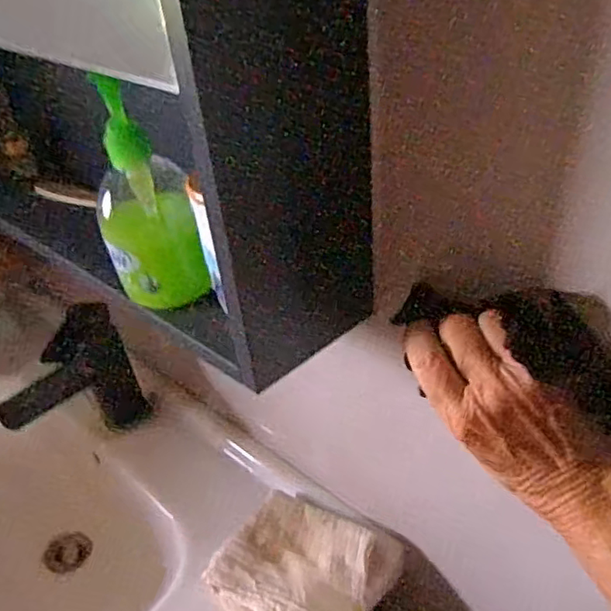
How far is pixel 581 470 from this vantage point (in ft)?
1.014

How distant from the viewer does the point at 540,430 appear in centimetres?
31.5

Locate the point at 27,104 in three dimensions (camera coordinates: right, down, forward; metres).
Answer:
(-0.303, -0.214, 0.711)

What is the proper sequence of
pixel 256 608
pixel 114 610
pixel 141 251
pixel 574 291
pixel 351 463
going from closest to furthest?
pixel 574 291 → pixel 141 251 → pixel 256 608 → pixel 351 463 → pixel 114 610

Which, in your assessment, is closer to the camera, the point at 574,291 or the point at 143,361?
the point at 574,291

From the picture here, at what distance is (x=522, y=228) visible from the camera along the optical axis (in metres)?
0.330

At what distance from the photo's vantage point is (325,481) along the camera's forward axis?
70.6 centimetres

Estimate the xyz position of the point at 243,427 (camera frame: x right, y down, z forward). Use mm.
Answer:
(-79, 160, 774)

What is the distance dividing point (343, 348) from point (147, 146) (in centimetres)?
37.3

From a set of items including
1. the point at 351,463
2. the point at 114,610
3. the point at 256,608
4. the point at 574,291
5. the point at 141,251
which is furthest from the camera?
the point at 114,610

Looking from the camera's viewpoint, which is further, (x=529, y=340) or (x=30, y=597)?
(x=30, y=597)

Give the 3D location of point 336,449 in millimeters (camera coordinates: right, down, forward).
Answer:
(37, 172, 705)

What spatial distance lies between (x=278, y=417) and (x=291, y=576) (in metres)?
0.235

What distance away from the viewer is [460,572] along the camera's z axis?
621 mm

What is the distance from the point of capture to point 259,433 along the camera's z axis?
76.4 centimetres

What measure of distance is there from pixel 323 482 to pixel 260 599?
0.635ft

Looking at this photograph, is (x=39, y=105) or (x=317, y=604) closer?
(x=317, y=604)

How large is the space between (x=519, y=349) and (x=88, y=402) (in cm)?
59.7

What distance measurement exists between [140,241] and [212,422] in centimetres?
40.5

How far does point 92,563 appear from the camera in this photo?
30.92 inches

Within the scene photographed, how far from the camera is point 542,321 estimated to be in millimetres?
326

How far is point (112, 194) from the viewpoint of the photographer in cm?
41.9

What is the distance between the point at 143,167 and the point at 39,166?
385 millimetres
